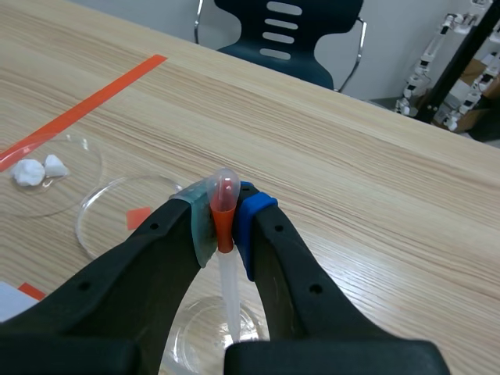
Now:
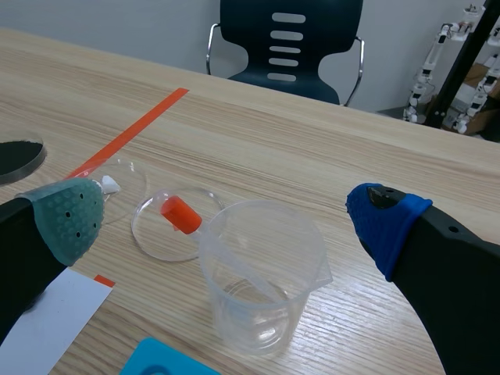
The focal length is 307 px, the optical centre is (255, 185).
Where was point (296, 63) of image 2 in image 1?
[292, 40]
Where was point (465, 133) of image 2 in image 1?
[455, 130]
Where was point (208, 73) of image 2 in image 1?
[196, 41]
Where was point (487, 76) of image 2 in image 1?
[484, 74]
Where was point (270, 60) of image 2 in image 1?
[264, 34]
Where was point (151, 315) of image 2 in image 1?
hidden
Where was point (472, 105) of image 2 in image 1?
[465, 103]
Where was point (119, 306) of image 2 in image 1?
hidden
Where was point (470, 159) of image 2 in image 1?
[474, 167]
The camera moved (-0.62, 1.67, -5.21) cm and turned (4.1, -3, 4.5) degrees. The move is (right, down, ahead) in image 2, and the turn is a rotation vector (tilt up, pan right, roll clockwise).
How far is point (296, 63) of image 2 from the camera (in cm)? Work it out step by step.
In image 1: (292, 40)
Lens distortion: small
With the camera's turn undone = (292, 40) rotated by (-4.1, 3, -4.5) degrees = (297, 62)
Shift in x = 297 - 296 = 1 px, too small to triangulate
Depth by eye ≈ 113.5 cm
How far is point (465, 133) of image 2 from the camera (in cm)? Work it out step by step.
In image 1: (455, 130)
Lens distortion: small
With the camera's turn undone = (455, 130) rotated by (-4.1, 3, -4.5) degrees = (472, 134)
Shift in x = 472 - 465 = 7 px, too small to triangulate
Depth by eye ≈ 176.3 cm
